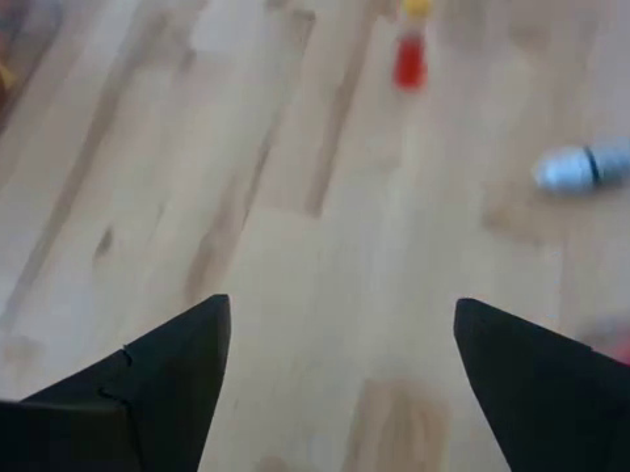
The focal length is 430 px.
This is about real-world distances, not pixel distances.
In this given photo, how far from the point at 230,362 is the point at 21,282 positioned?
14.7 centimetres

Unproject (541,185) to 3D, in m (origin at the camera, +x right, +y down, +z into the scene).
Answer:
(0.122, -0.027, 0.231)

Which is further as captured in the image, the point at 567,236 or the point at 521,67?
the point at 521,67

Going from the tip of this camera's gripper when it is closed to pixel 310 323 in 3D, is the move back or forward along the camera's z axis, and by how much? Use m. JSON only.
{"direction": "forward", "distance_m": 0.119}

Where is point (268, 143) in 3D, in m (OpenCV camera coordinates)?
(-0.030, -0.059, 0.274)

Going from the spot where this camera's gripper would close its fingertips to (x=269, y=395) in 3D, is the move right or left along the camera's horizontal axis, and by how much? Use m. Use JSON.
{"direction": "left", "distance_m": 0.031}

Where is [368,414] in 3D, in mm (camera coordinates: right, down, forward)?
(26, 88, 209)

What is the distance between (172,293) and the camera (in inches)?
9.63

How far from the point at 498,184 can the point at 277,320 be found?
0.480 feet

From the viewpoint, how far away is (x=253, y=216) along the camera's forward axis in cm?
25.6

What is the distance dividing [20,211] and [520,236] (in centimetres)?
31.3

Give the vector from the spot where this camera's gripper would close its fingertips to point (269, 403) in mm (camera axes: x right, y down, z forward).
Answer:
(-31, 66, 107)

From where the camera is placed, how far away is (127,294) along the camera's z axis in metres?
0.248

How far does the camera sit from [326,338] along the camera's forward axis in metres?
0.225

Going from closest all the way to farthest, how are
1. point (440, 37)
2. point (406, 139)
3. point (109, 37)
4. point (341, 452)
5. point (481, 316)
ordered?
point (481, 316), point (341, 452), point (406, 139), point (440, 37), point (109, 37)

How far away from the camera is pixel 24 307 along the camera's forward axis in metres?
0.253

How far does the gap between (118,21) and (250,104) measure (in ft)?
0.477

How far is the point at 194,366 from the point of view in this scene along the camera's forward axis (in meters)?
0.081

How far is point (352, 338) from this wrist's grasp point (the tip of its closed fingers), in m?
0.119

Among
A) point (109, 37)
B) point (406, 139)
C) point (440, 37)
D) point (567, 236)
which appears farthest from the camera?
point (109, 37)

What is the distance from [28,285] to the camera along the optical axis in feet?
0.847

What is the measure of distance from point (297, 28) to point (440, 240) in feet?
0.612

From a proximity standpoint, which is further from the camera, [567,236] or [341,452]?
[567,236]

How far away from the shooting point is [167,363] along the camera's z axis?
0.069 m

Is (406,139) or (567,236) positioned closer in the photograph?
(567,236)

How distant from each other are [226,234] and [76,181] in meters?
0.117

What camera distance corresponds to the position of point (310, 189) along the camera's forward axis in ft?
0.847
